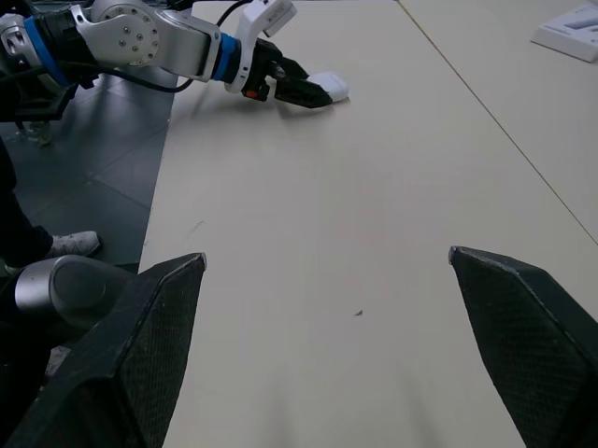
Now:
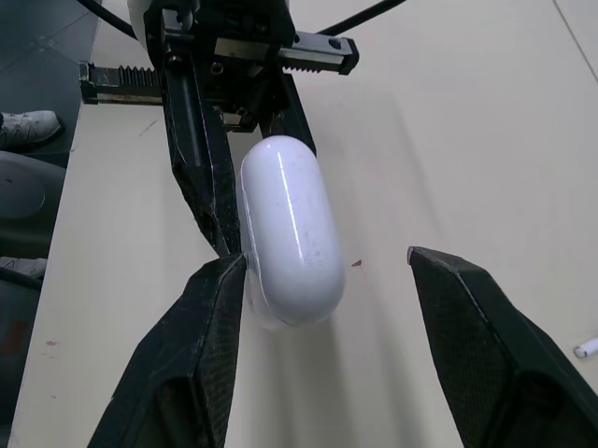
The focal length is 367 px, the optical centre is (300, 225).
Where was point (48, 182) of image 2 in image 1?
[108, 278]
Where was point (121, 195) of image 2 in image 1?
hidden
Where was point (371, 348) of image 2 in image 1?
[376, 374]
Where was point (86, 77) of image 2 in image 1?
moved
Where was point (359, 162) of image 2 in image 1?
[354, 236]
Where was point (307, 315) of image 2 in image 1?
moved
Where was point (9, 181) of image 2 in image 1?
[79, 277]
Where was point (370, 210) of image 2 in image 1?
[366, 270]
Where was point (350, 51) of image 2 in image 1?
moved
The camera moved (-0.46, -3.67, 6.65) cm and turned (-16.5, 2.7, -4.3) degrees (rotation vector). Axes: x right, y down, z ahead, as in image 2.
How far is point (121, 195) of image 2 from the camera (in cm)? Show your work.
In image 1: hidden, so can't triangulate
Depth by eye ≈ 21.3 cm
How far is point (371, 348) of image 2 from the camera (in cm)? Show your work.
In image 1: (376, 374)
Lens distortion: small
Without the rotation = (376, 374) rotated by (16.5, -2.7, 4.3) degrees = (347, 264)
Disparity in y = 264 − 348 = -84 px
Pixels from centre = 264 − 225 = 39 px
Depth = (focal length × move down − pixels from centre × move ahead) / disparity = (367 × (-3.67) − 39 × 6.65) / (-84) = (-1346.89 − 259.35) / (-84) = -1606.24 / (-84) = 19.1 cm
